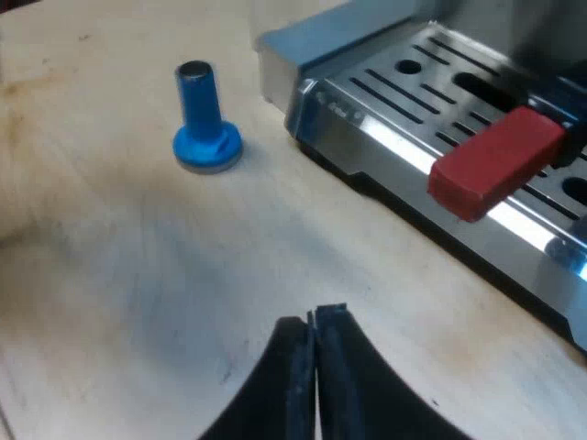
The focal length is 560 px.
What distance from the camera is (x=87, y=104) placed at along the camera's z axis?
46.5 centimetres

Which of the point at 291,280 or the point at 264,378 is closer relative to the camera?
the point at 264,378

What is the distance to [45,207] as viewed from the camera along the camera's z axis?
38.7 cm

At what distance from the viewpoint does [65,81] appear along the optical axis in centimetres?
48.8

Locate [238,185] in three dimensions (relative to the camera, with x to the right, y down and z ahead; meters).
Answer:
(-0.045, -0.032, 0.400)

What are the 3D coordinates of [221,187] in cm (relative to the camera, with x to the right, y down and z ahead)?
(-5.7, -3.0, 39.9)

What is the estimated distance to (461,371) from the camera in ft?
0.987

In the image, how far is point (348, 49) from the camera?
1.401 ft

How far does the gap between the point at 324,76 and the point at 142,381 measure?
0.232 metres

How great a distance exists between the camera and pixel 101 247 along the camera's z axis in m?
0.363

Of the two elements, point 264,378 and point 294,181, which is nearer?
point 264,378

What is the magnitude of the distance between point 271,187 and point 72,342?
164mm

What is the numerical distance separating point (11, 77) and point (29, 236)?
20.0 cm

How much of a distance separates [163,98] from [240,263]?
0.631 feet

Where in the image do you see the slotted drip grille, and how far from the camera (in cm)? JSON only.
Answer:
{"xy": [431, 82], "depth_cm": 38.3}

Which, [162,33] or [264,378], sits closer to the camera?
[264,378]

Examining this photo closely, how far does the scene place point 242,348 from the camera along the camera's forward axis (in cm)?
31.2

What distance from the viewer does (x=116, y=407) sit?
29.1 cm
